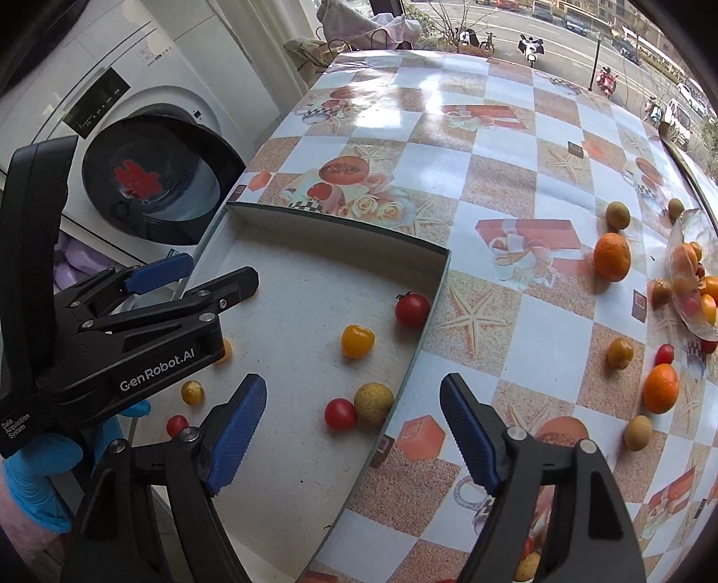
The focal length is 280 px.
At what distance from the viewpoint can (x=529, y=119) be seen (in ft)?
0.69

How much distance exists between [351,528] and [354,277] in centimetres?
19.0

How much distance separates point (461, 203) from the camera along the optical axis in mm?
203

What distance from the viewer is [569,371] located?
0.14 m

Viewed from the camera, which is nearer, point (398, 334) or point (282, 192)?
point (398, 334)

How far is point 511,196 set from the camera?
19.3cm

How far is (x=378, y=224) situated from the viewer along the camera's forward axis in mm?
218

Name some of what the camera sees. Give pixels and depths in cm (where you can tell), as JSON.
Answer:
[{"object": "longan", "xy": [372, 401], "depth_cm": 15.3}, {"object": "red tomato", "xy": [413, 309], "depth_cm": 16.8}, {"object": "clear glass bowl", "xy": [686, 238]}, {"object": "shallow white box", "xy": [342, 224], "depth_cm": 19.2}]

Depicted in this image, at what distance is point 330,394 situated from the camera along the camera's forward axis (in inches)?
7.20

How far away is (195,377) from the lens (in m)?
0.22

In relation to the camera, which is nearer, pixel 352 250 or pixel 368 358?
pixel 368 358

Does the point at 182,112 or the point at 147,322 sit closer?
the point at 147,322

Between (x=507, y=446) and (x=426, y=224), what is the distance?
177 millimetres

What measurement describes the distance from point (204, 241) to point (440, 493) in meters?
0.28

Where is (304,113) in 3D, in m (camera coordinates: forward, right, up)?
(0.308, -0.066, 0.266)

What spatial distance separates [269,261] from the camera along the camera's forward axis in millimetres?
234

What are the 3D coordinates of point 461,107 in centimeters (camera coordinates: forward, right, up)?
(23.9, 12.6, 23.0)

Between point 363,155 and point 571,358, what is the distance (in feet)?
0.84
